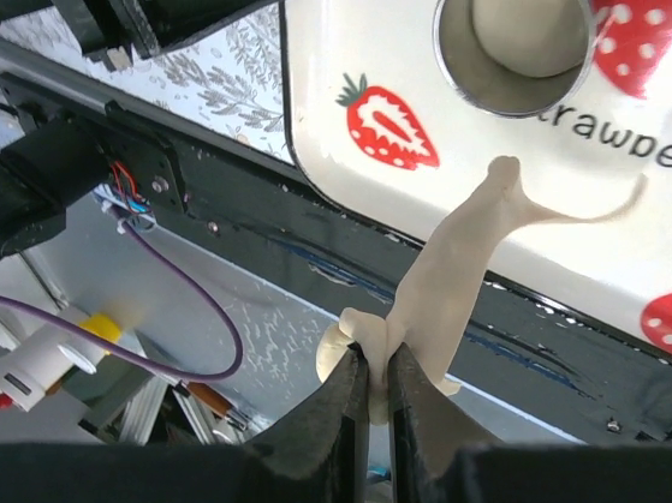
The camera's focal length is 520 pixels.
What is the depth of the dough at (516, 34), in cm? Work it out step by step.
Actual size ~ 4.7 cm
Endpoints: (476, 34), (589, 34)
Size in the image = 589 - 476 = 113 px
Depth = focal length * actual size / size in the image = 520 * 4.7 / 113 = 21.6 cm
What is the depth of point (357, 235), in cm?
36.8
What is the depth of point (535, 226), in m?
0.284
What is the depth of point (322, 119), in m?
0.303
